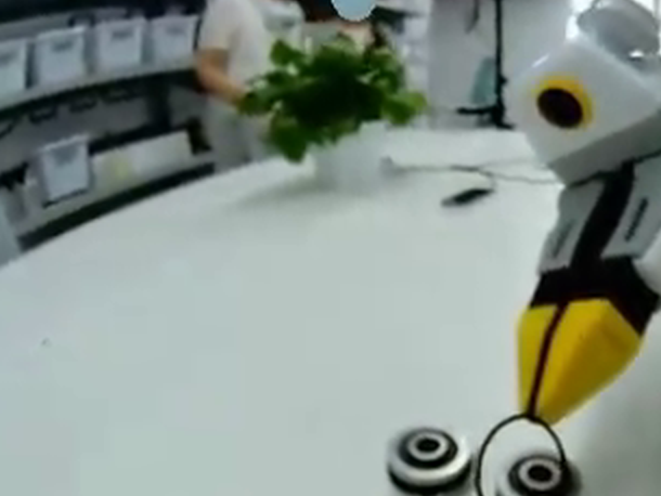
Input: Of the two, the spot at pixel (514,356) and the spot at pixel (480,410), which one is farther back?
Output: spot at pixel (514,356)
Input: Quick check: how far is the spot at pixel (566,180) from the spot at pixel (506,189) in millimeters? A rough figure will do. Number only.
Output: 614
Input: the spot at pixel (506,189) vs the spot at pixel (263,406), which is further away
Output: spot at pixel (506,189)
Input: Is the spot at pixel (274,289) out past 300 mm from the camera? Write 1 for yes and 0 for no.
Output: 1
Input: Now determine: the spot at pixel (488,100) or the spot at pixel (566,180), which is farther from the camera?
Output: spot at pixel (488,100)
